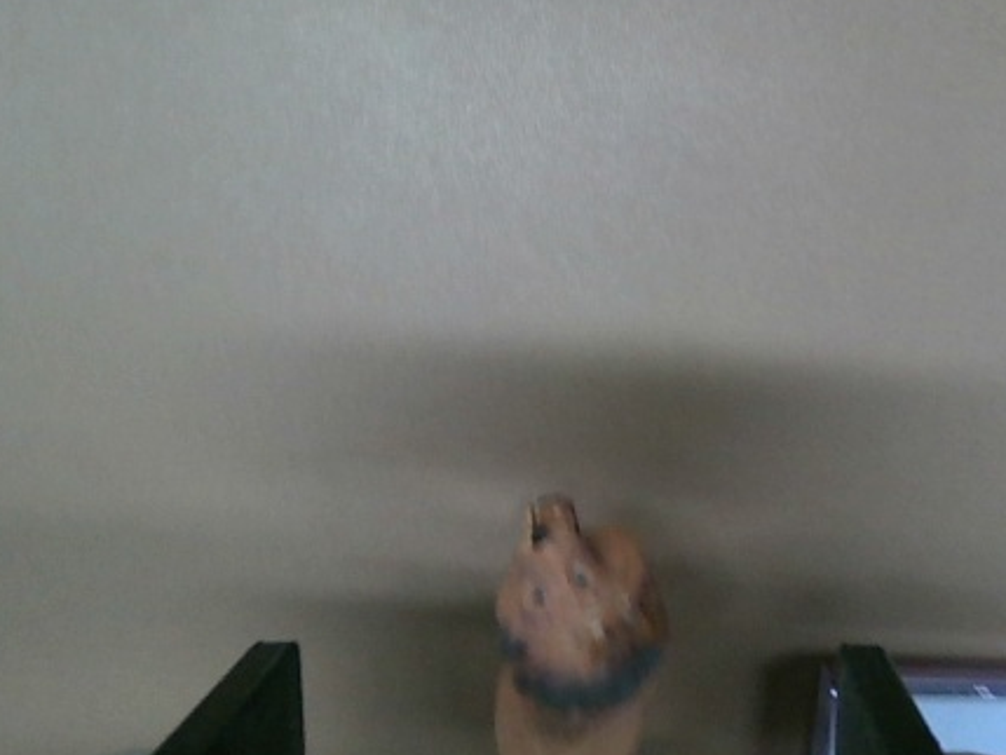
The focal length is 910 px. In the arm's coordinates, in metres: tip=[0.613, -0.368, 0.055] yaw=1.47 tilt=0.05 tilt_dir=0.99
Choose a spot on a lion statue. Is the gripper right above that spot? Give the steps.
Lion statue: pixel (571, 676)
Going straight down, the gripper lands at: (571, 665)
Gap right in the image ≈ -0.001 m
Gap up in the image ≈ -0.002 m
Image right, in the arm's axes = (cos(yaw), sin(yaw)) = (cos(1.47), sin(1.47)) = (0.101, 0.995)
Image up, in the arm's axes = (-sin(yaw), cos(yaw)) = (-0.995, 0.101)
Move = gap right × image right + gap up × image up = -0.001 × (0.101, 0.995) + (-0.002) × (-0.995, 0.101) = (0.002, -0.001) m
New position = tip + move = (0.613, -0.368) + (0.002, -0.001) = (0.615, -0.369) m
Distance to move = √(0.002² + (-0.001)²) = 0.002 m
Lined up (within 0.02 m)? 0.002 < 0.02, so yes
